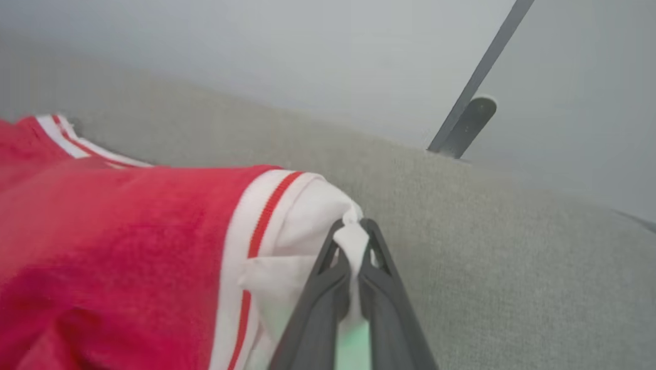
**Is the gap between the camera and the grey bar located at column 495, row 55 smaller than 10 cm?**
no

**distance camera the point at column 448, row 26
Report lengths in centimeters. Digits only.**
34.1

**Next, the distance between the grey bar located at column 495, row 55 and the point at column 448, row 26. Report lengths in centimeters. Digits only.**
6.8

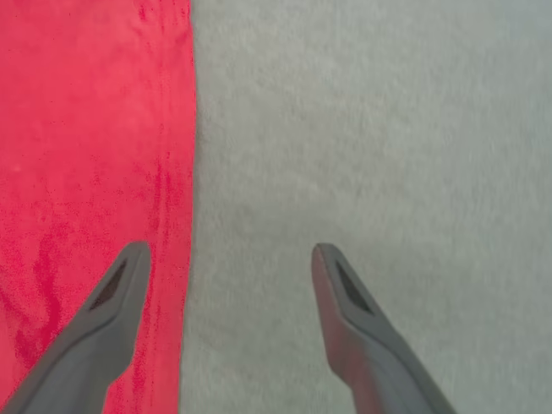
**Is the gap between the camera and the point at column 252, row 241 smaller than 30 cm?**
yes

**distance camera the point at column 30, row 258
Report lengths in centimeters. Digits only.**
18.2

**Next, the distance between the point at column 30, row 258 and the point at column 315, row 144. Report lengths in centimeters. Digits only.**
15.6

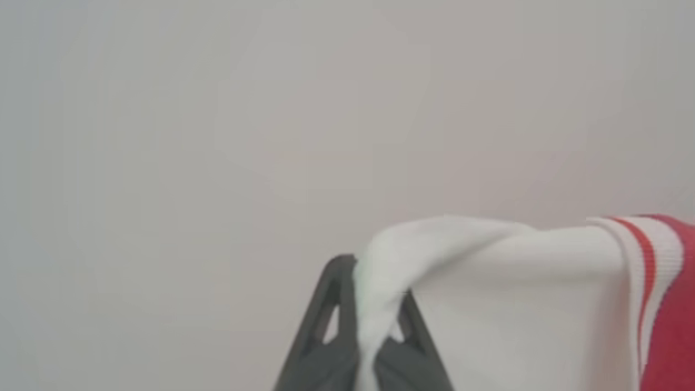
**Is the gap between the camera and the point at column 175, row 227 smaller than 70 cm?**
yes

**distance camera the point at column 146, row 389
Report lengths in centimeters. Digits only.**
34.4

**Next, the distance between the point at column 23, row 330 and the point at column 175, row 227. Report lengths in centimeters. Digits only.**
10.2

